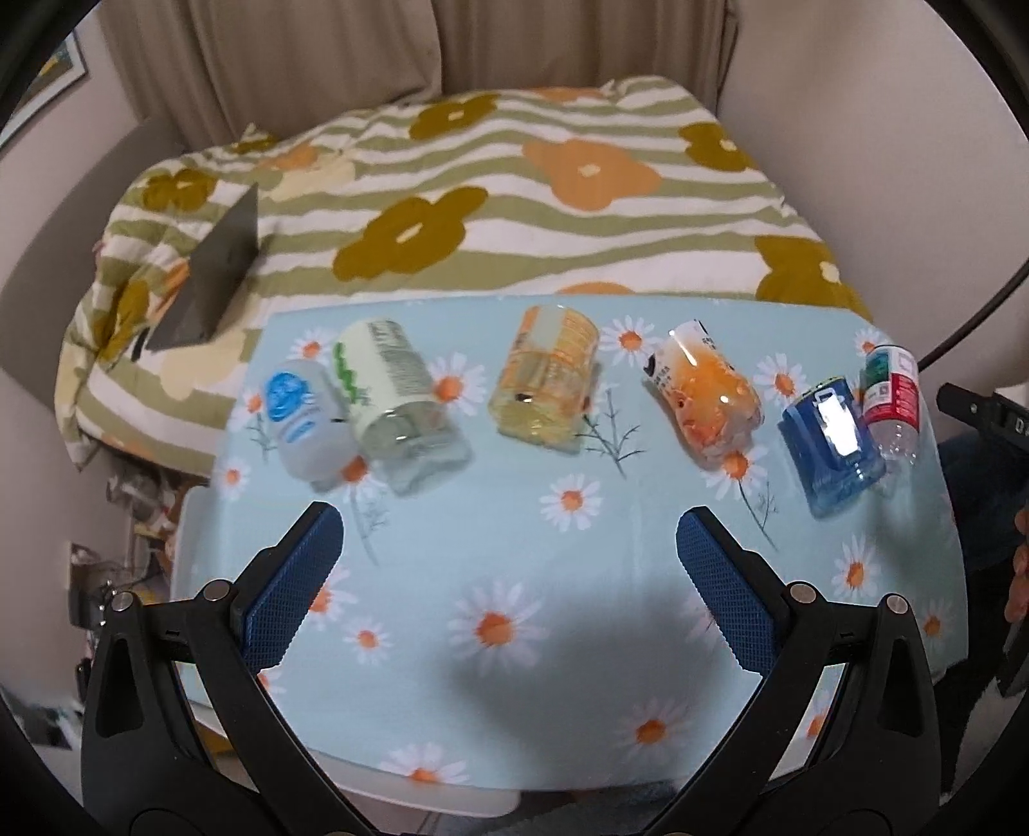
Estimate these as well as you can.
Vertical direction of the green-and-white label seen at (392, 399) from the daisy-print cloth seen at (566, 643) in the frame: up
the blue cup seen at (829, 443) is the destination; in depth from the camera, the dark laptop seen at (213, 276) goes closer
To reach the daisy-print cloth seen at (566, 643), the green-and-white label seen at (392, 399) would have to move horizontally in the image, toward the right.
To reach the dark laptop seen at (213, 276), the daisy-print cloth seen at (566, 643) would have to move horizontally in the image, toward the left.
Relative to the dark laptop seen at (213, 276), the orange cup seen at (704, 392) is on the right in the image.
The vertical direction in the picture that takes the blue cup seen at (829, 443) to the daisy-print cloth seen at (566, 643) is down.
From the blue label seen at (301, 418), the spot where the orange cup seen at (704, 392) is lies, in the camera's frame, 0.26m to the right, 0.02m up and 0.00m back.
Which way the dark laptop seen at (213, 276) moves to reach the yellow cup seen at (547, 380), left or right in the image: right.
